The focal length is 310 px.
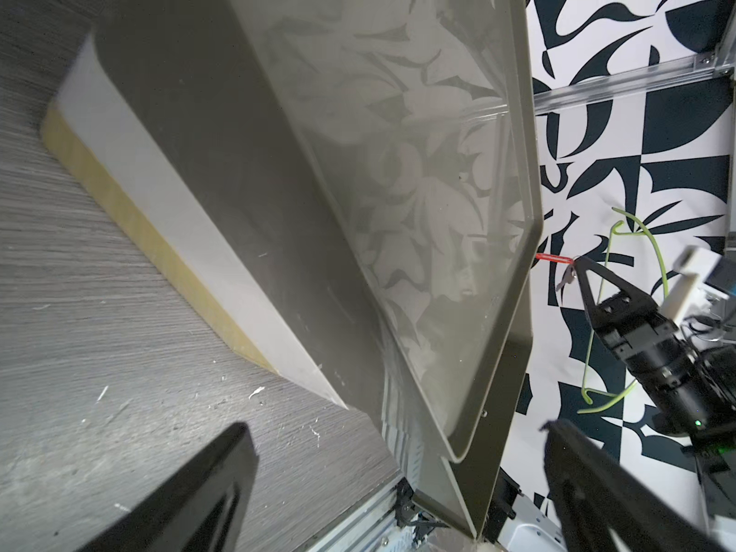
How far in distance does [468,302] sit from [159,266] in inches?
8.26

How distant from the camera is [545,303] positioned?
728 millimetres

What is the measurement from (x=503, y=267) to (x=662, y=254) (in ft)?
2.120

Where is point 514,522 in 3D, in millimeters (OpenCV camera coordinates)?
(217, 340, 448)

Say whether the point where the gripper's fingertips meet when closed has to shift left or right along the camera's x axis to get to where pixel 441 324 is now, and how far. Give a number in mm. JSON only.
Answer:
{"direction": "right", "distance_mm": 27}

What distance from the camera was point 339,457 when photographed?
398mm

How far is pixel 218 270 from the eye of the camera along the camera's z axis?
151 millimetres

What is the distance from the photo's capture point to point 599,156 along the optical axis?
26.05 inches

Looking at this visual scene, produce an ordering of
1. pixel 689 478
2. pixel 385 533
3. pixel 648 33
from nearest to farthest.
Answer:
1. pixel 385 533
2. pixel 648 33
3. pixel 689 478

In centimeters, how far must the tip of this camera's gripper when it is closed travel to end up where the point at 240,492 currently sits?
4.6

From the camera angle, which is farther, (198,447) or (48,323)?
(198,447)

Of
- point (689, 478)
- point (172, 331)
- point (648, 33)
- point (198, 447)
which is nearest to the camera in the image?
point (172, 331)

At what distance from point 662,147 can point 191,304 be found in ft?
2.854

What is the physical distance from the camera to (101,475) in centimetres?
22.6

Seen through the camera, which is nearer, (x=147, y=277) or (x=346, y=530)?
(x=147, y=277)

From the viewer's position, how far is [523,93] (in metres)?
0.191

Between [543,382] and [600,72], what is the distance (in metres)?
0.680

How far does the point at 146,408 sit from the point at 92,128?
19.0cm

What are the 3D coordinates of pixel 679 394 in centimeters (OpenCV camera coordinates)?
(32.6, 11.6, 29.9)

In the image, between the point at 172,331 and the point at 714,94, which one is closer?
the point at 172,331

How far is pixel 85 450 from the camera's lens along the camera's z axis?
0.716 ft

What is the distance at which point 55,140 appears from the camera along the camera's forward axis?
0.566 ft

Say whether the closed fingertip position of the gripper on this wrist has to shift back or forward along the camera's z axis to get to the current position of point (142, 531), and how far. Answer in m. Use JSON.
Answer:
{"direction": "back", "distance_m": 0.034}

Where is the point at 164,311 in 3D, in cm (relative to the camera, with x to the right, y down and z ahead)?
(-15.0, 2.4, 24.3)

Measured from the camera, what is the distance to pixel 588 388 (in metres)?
0.667

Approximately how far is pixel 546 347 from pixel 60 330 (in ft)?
2.710

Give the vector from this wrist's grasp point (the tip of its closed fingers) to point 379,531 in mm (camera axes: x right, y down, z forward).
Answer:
(11, 307, 372)
